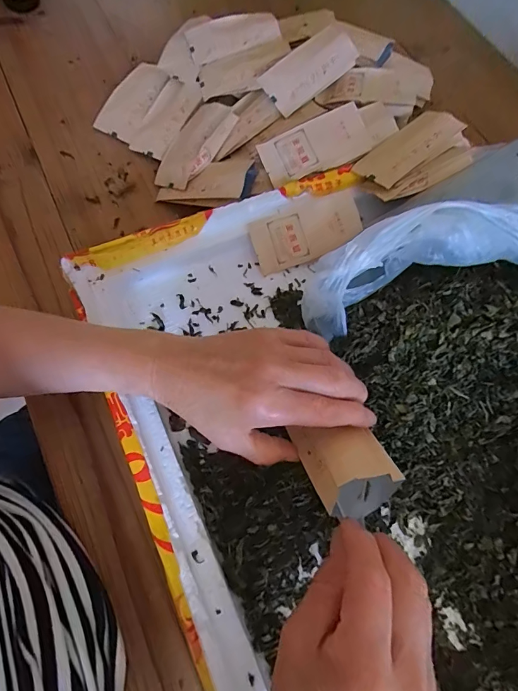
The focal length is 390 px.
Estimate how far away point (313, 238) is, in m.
0.381
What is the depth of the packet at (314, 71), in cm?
43.2
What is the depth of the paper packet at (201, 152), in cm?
42.8
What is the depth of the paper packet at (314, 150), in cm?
39.9
